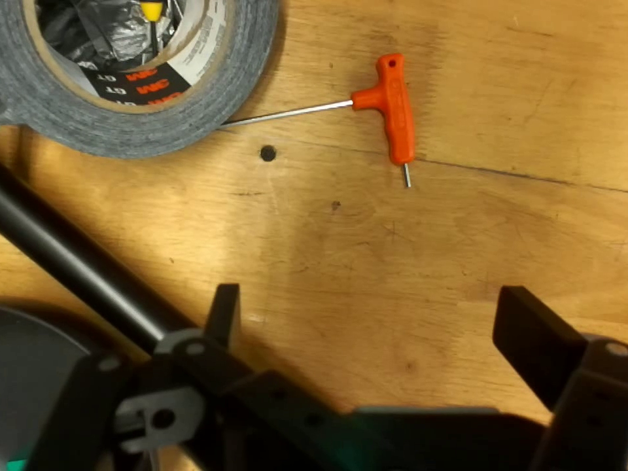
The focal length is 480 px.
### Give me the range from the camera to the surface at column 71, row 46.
approximately 0.224 m

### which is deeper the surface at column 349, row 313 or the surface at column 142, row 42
the surface at column 349, row 313

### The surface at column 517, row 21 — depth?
approximately 0.273 m

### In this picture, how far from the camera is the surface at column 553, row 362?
approximately 0.133 m

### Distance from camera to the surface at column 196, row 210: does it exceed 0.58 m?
no

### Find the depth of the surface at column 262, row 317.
approximately 0.283 m

